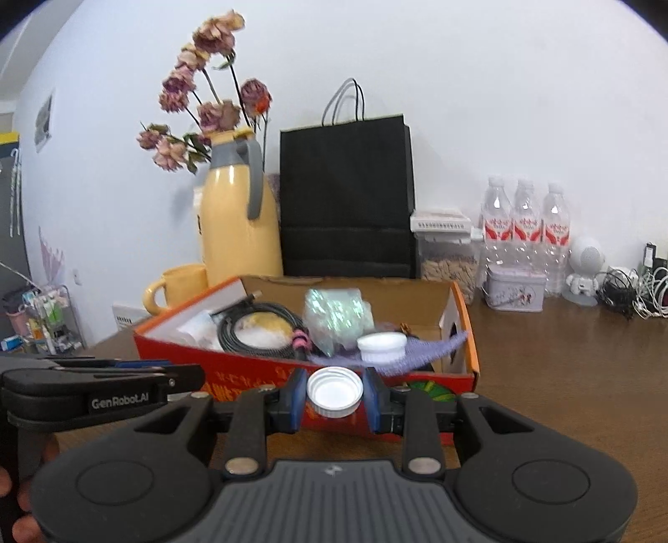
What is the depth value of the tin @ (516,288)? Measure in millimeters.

Estimated at 452 millimetres.

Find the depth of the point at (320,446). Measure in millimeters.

Somewhere near 227 millimetres.

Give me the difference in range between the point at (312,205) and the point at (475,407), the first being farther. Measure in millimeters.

Looks like 483 millimetres.

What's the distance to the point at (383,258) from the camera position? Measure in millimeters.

It's about 542 millimetres away.

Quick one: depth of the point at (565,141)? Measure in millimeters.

Around 434 millimetres.

